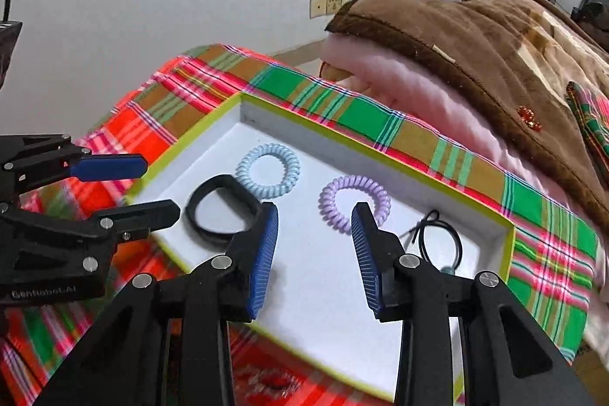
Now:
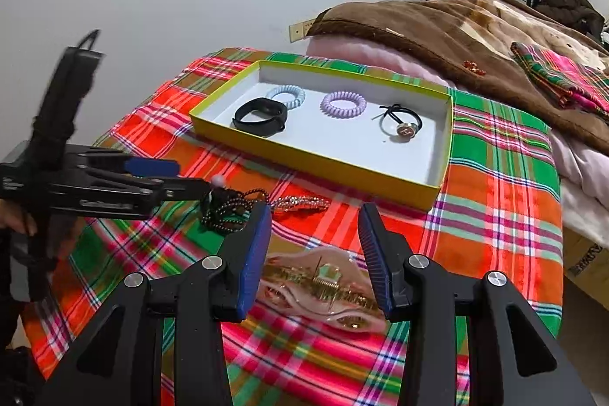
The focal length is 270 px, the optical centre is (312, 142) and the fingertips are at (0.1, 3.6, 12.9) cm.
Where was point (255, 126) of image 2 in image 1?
[214, 241]
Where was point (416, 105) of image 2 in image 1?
[459, 218]
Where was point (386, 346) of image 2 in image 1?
out of view
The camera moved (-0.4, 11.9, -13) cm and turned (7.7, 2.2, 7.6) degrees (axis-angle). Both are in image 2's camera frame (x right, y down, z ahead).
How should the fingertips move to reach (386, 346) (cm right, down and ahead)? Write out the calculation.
Same point in image 1: out of view, so can't triangulate
Depth ~ 13.7 cm
Right of the camera ~ 4.9 cm
Down from the camera ~ 13.6 cm
From the fingertips = (right, down, depth) - fingertips = (4.9, 13.6, 13.7) - (0.1, 3.6, 12.9) = (4.8, 10.0, 0.8) cm
Between the fingers? no
